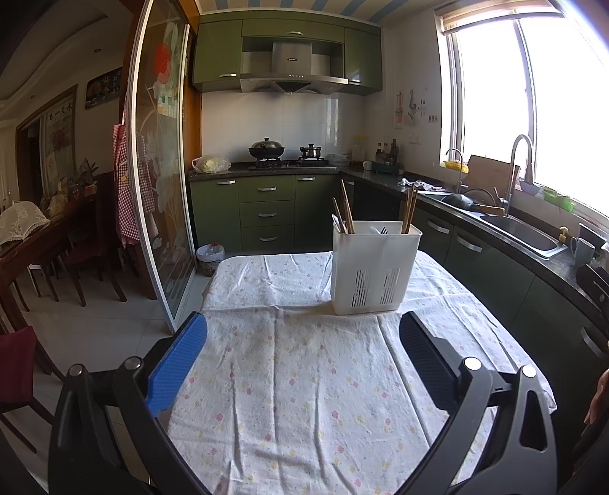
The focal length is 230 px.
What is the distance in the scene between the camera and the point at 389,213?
4.197 ft

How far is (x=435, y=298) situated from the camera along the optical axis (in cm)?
43.2

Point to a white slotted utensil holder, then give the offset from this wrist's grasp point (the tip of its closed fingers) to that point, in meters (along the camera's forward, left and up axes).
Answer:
[375,267], offset (0.239, -0.119, 0.006)

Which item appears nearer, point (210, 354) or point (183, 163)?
point (210, 354)

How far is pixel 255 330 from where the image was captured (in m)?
0.375

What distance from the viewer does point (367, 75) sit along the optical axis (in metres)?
1.740

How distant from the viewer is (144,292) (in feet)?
5.171

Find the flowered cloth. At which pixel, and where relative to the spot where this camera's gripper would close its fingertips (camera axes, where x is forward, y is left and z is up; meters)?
(304, 381), offset (0.155, -0.003, -0.146)

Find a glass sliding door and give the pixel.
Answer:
(160,190)

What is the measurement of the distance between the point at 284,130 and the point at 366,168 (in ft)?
3.057

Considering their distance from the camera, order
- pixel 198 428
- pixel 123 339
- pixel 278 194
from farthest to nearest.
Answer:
pixel 278 194 > pixel 123 339 > pixel 198 428

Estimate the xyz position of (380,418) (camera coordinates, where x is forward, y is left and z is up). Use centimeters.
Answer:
(22.5, -9.7, -21.1)

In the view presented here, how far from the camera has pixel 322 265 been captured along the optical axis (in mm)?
586

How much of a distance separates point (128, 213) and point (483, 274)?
180.4cm

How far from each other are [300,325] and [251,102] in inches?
92.67

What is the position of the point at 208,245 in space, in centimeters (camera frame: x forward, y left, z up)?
(195.7, 83.4, 4.0)

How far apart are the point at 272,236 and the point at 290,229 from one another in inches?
6.85

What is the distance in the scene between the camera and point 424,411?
22.3cm

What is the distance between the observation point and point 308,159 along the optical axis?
6.917ft

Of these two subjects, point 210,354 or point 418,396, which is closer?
point 418,396
